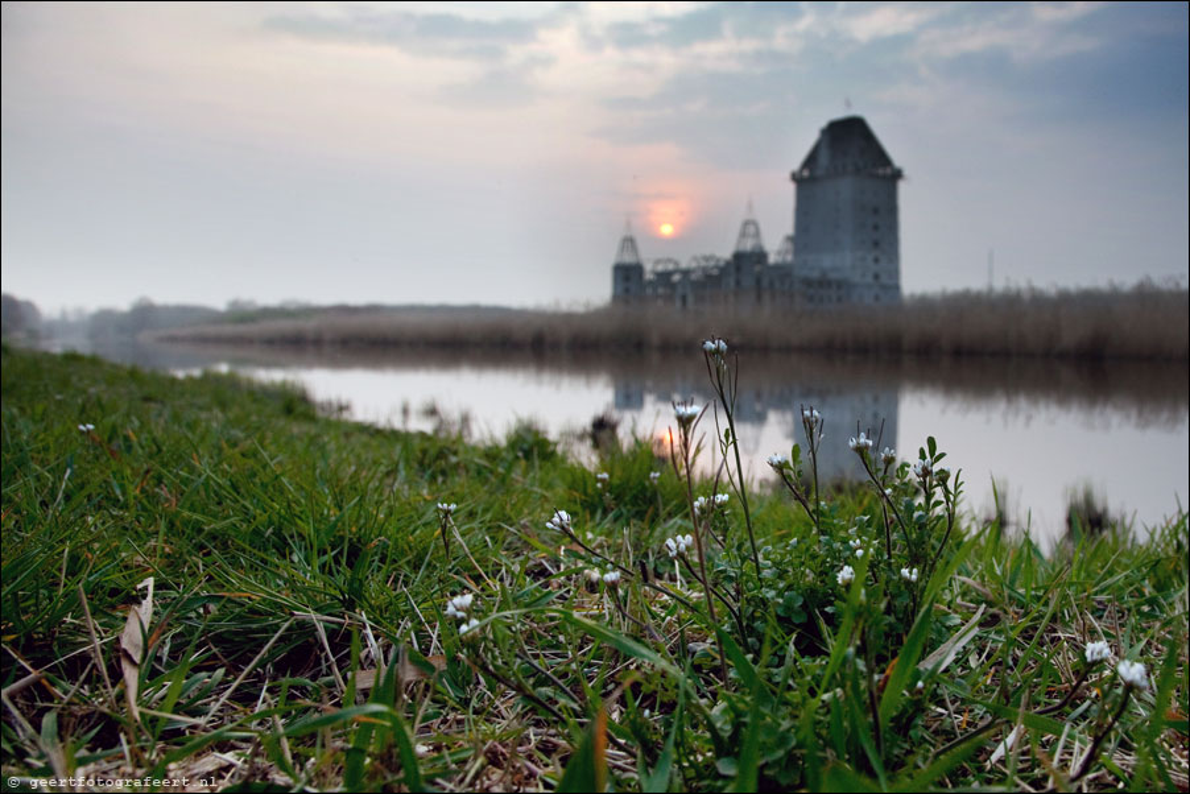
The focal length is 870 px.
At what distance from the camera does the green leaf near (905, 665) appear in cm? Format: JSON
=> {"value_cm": 38.5}
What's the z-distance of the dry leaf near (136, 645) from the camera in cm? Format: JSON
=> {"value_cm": 42.5}
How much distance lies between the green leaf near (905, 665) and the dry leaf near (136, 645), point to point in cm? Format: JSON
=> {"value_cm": 36.5}
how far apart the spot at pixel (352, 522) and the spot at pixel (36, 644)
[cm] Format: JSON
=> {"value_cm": 16.0}
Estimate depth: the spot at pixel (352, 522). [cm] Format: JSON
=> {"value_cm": 49.3}
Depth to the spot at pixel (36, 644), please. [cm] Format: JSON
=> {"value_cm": 42.5}
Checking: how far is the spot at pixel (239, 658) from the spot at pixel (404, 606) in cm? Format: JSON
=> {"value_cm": 8.6}
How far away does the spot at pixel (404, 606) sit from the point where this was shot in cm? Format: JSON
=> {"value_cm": 45.6}
